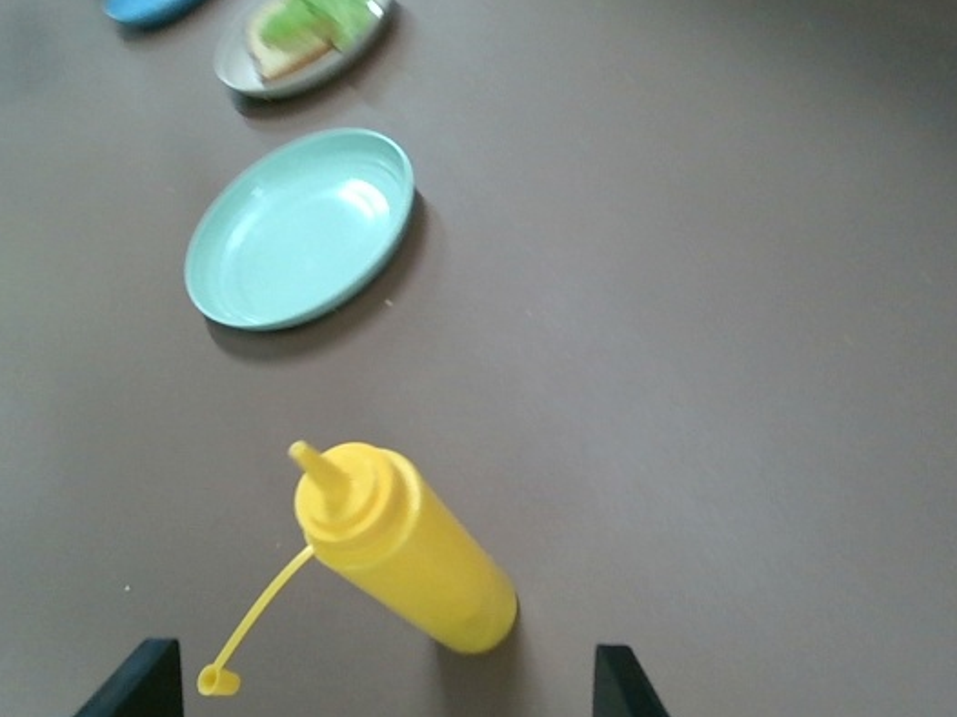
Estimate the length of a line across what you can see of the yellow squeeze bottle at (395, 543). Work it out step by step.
Physical size ≈ 4.4 cm
Edges: (351, 581), (443, 504)
Apparent size = sqrt((443 - 351)^2 + (581 - 504)^2) = 120 px
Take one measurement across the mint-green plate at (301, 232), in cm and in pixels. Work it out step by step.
Physical size ≈ 19.7 cm
Edges: (212, 319), (391, 140)
Apparent size = sqrt((391 - 212)^2 + (319 - 140)^2) = 253 px
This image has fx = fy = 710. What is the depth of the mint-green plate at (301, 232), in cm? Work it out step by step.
Depth = focal length * physical size / apparent size = 710 * 19.7 / 253 = 55.3 cm
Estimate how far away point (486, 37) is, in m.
0.62
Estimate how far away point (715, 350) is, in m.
0.39
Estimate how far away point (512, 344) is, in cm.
43.8
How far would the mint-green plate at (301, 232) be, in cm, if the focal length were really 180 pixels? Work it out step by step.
Depth = focal length * physical size / apparent size = 180 * 19.7 / 253 = 14.0 cm
